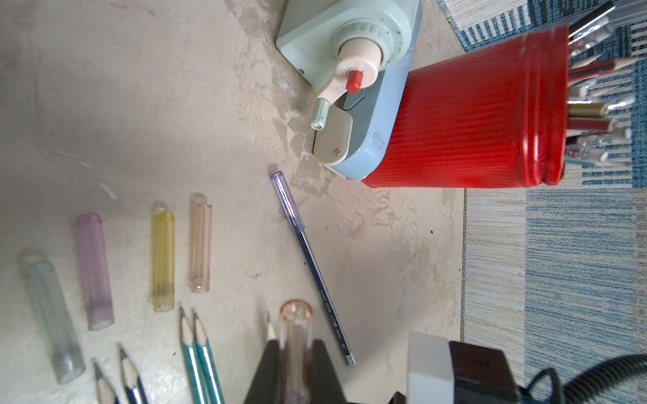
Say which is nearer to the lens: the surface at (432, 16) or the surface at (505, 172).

the surface at (505, 172)

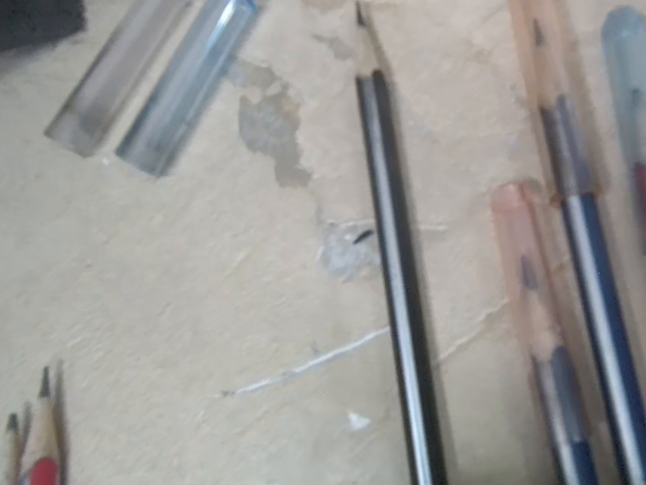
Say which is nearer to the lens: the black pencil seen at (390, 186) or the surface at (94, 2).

the black pencil seen at (390, 186)

